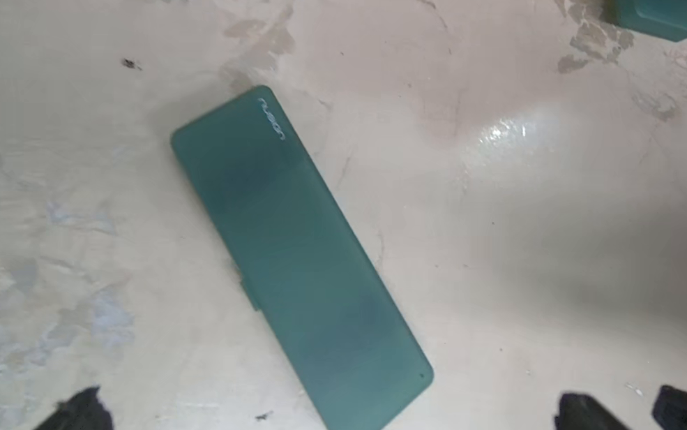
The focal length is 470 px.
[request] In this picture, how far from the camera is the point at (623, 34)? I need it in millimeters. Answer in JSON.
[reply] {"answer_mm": 397}
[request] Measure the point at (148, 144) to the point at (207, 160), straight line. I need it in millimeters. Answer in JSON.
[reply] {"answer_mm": 46}
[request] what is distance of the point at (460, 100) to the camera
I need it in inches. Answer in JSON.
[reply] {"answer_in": 13.5}
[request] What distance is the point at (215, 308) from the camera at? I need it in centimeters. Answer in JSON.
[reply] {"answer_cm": 28.3}
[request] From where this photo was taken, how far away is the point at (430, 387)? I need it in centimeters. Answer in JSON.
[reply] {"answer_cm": 31.2}
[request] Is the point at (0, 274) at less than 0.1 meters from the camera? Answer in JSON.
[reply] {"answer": false}
